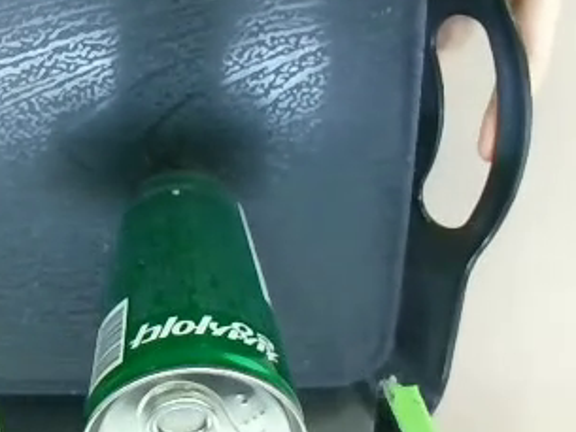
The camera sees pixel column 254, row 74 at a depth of 0.256m.
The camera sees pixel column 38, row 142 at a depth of 0.252m.
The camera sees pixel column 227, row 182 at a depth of 0.270m.
